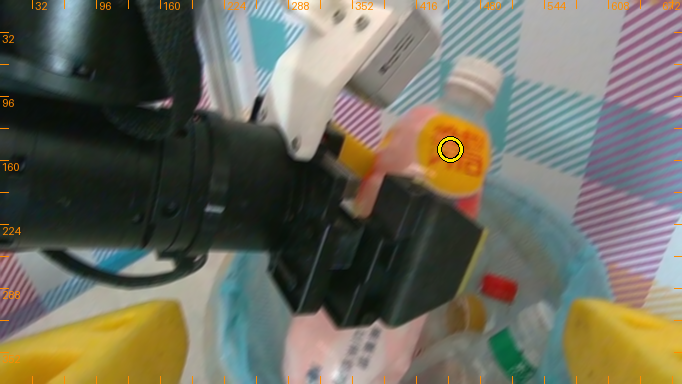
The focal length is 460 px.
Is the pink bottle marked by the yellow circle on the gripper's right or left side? Right.
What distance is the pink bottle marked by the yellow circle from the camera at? 8.5 inches.
